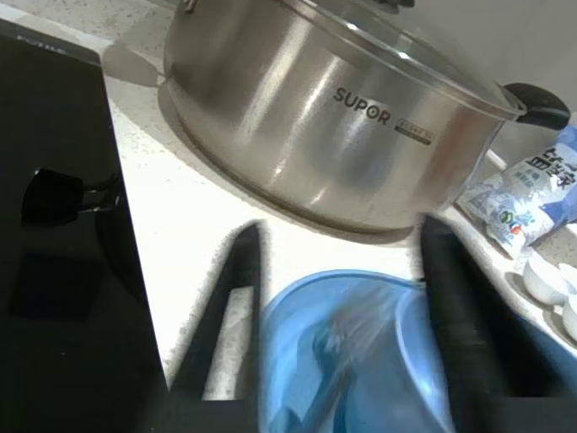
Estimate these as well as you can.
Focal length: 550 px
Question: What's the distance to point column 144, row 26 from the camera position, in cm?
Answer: 50.2

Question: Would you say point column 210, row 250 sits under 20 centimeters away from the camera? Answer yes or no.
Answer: no

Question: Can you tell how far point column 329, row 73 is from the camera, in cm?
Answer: 33.1

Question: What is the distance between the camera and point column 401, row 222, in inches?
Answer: 15.7

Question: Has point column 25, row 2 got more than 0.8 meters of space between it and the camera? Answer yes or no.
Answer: no

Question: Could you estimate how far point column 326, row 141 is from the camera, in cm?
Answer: 34.8

